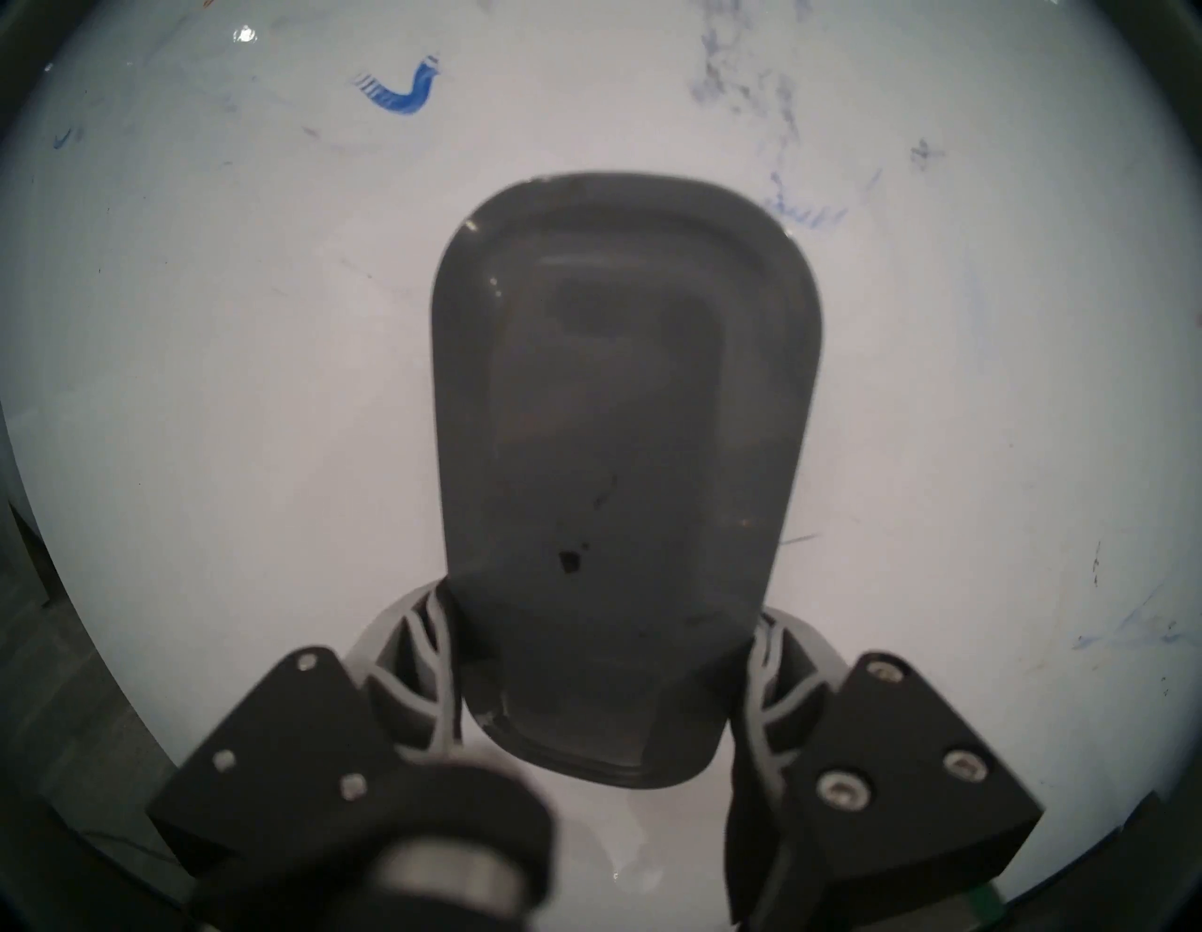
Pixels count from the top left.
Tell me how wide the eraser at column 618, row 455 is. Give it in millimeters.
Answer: About 63 mm.
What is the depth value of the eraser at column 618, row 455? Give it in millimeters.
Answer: About 74 mm.
